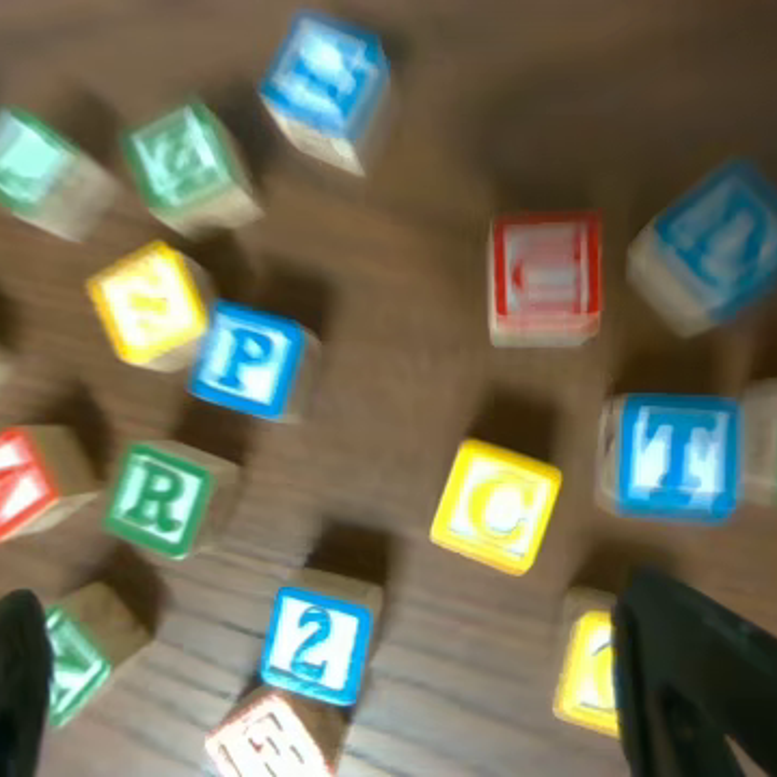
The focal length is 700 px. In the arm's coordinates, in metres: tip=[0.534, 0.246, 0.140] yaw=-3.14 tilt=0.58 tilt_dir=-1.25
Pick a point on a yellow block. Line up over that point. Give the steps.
Yellow block: pixel (145, 294)
Going straight down, the gripper lands at: (402, 542)
Gap right in the image ≈ -0.080 m
Gap up in the image ≈ 0.079 m
Image right, in the arm's axes = (cos(yaw), sin(yaw)) = (cos(-3.14), sin(-3.14)) = (-1.000, -0.002)
Image up, in the arm's axes = (-sin(yaw), cos(yaw)) = (0.002, -1.000)
Move = gap right × image right + gap up × image up = -0.080 × (-1.000, -0.002) + 0.079 × (0.002, -1.000) = (0.080, -0.079) m
Goal = tip + move = (0.534, 0.246) + (0.080, -0.079) = (0.614, 0.167) m
Length of the move = √(0.080² + (-0.079)²) = 0.112 m
Already lined up (within 0.02 m)? 0.112 ≥ 0.02, so no
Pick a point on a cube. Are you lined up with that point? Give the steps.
Cube: pixel (717, 249)
Going straight down, the gripper lands at: (402, 542)
Gap right in the image ≈ 0.090 m
Gap up in the image ≈ 0.085 m
Image right, in the arm's axes = (cos(yaw), sin(yaw)) = (cos(-3.14), sin(-3.14)) = (-1.000, -0.002)
Image up, in the arm's axes = (-sin(yaw), cos(yaw)) = (0.002, -1.000)
Move = gap right × image right + gap up × image up = 0.090 × (-1.000, -0.002) + 0.085 × (0.002, -1.000) = (-0.090, -0.085) m
Goal = tip + move = (0.534, 0.246) + (-0.090, -0.085) = (0.444, 0.161) m
Length of the move = √((-0.090)² + (-0.085)²) = 0.124 m
Lined up (within 0.02 m)? 0.124 ≥ 0.02, so no
